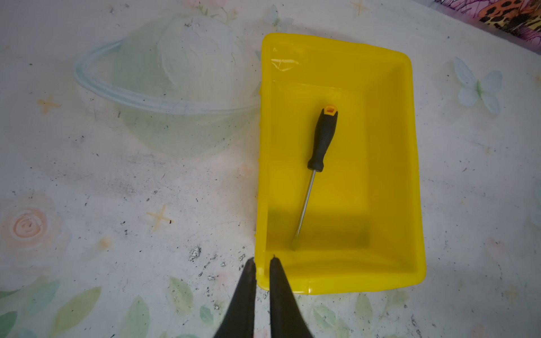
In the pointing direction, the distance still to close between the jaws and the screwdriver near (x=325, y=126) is 18.1 centimetres.
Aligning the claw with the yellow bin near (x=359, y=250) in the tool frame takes 13.3 centimetres to the right and 13.0 centimetres down.
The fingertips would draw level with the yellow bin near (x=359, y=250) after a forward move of 12.0 centimetres.
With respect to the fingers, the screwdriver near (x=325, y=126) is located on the right.
